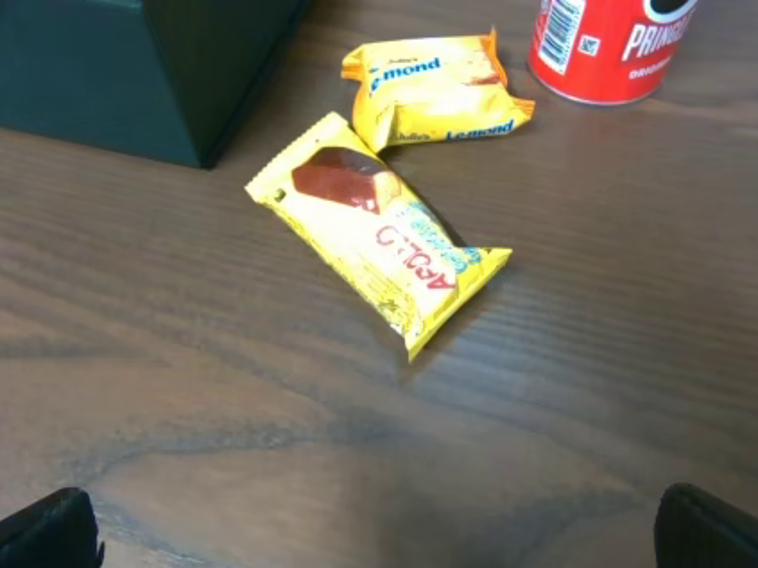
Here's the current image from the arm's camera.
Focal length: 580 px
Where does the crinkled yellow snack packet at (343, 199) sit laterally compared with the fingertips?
left 10 mm
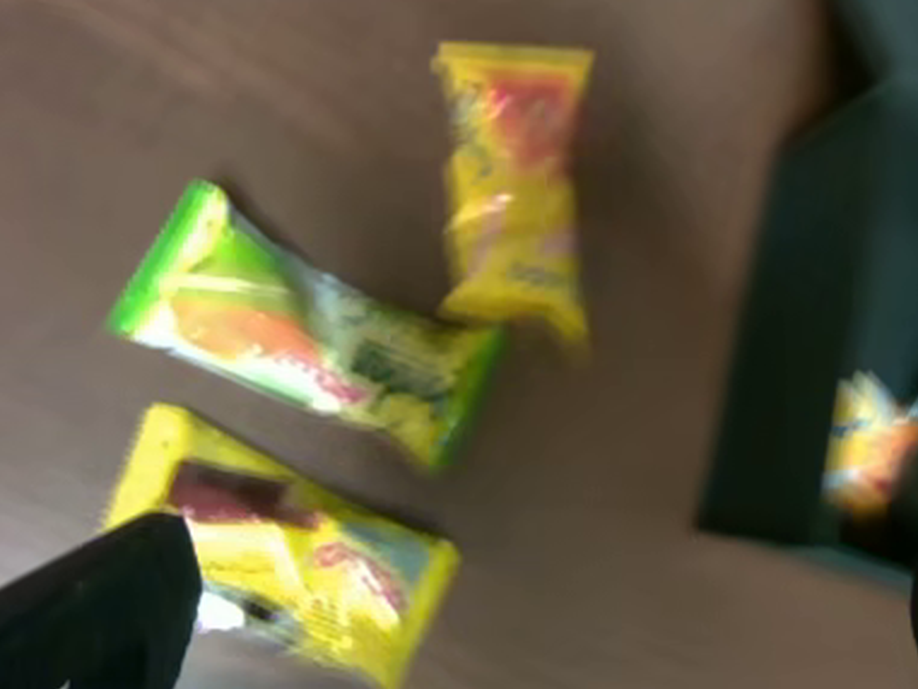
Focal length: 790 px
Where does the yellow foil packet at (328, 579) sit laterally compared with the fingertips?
left 70 mm
